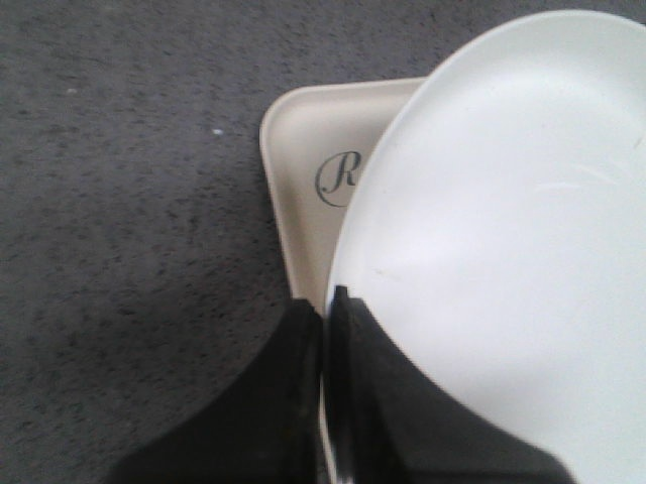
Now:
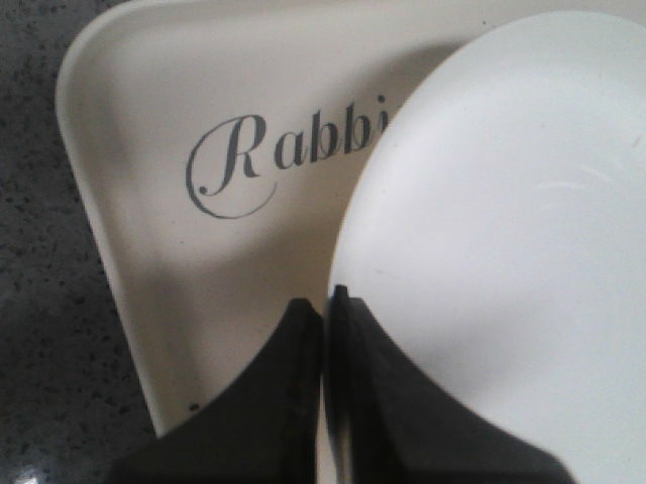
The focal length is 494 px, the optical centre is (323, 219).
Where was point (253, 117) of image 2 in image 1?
[354, 152]
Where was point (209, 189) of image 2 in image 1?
[327, 189]
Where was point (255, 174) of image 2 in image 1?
[353, 184]
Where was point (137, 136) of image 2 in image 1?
[292, 158]
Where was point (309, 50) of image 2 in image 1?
[386, 119]
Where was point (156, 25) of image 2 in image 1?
[306, 102]
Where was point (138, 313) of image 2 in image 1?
[289, 248]
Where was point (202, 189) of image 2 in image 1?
[323, 188]
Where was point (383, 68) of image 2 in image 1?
hidden
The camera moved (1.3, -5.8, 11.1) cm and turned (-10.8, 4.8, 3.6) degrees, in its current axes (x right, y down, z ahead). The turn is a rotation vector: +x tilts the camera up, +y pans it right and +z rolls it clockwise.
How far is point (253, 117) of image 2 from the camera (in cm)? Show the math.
Same point in image 1: (354, 152)
Lens distortion: small
With the camera's turn undone = (354, 152) rotated by (10.8, -4.8, -3.6) degrees = (305, 53)
Parallax in y = 53 - 117 = -64 px
Pixels from centre = 53 - 219 = -166 px
Depth = (focal length · move down - pixels from centre · move ahead) / parallax = (494 · (-5.8) - (-166) · 11.1) / (-64) = (-2865.2 - (-1842.6)) / (-64) = -1022.6 / (-64) = 16.0 cm
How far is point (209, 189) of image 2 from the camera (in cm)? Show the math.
Same point in image 1: (327, 189)
Lens distortion: small
With the camera's turn undone = (327, 189) rotated by (10.8, -4.8, -3.6) degrees = (280, 94)
Parallax in y = 94 - 189 = -95 px
Pixels from centre = 94 - 219 = -125 px
Depth = (focal length · move down - pixels from centre · move ahead) / parallax = (494 · (-5.8) - (-125) · 11.1) / (-95) = (-2865.2 - (-1387.5)) / (-95) = -1477.7 / (-95) = 15.6 cm
